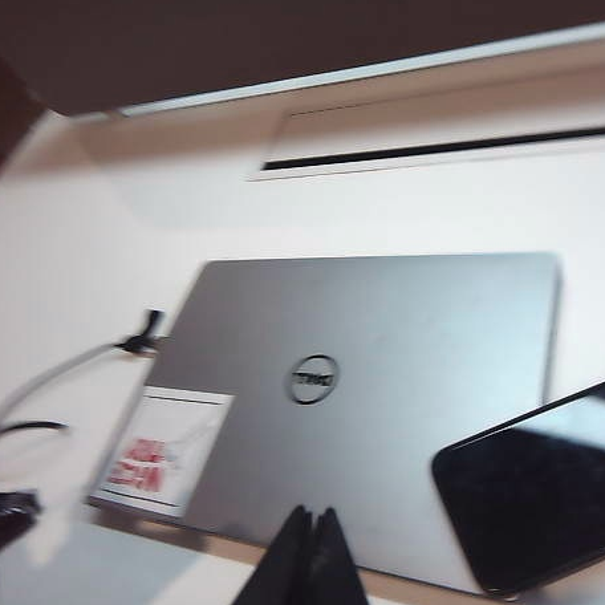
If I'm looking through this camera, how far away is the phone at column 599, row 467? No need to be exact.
Estimated at 321 mm.
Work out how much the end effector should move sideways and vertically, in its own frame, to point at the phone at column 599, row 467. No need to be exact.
It's 125 mm to the right and 162 mm down.
